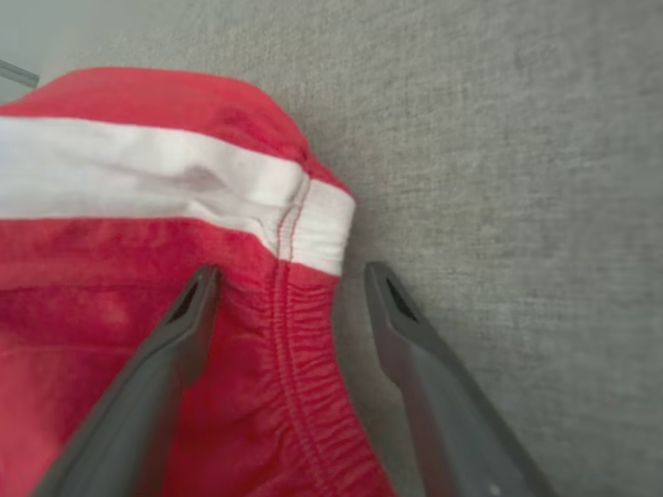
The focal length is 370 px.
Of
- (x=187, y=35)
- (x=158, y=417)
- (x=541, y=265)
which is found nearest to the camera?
(x=158, y=417)

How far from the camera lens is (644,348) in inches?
2.94

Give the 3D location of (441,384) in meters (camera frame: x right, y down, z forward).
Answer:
(0.021, 0.026, 0.074)

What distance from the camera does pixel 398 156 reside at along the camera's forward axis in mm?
106

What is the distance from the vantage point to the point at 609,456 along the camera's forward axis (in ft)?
0.249

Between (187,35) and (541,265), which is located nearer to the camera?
(541,265)

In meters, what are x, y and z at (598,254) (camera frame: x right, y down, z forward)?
(0.053, 0.001, 0.080)

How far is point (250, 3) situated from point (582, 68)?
13.3 centimetres

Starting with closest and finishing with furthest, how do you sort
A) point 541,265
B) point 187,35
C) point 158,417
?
point 158,417 < point 541,265 < point 187,35

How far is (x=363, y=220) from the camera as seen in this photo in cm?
10.9

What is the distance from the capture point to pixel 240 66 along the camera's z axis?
0.496 feet

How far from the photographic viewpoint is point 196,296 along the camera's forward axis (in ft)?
0.298

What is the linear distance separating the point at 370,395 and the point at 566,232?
0.061 m

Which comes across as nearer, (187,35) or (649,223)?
(649,223)

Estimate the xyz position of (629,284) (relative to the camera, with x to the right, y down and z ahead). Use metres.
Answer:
(0.057, 0.007, 0.077)

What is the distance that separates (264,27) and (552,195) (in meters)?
0.125

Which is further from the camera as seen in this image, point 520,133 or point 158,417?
point 520,133

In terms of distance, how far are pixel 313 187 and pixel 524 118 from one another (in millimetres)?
51

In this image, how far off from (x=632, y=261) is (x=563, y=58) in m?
0.046

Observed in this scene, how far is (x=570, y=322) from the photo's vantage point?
0.266ft

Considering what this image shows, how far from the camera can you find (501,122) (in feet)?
0.302

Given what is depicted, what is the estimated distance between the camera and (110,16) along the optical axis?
0.275 meters

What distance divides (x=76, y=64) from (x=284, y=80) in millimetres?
295
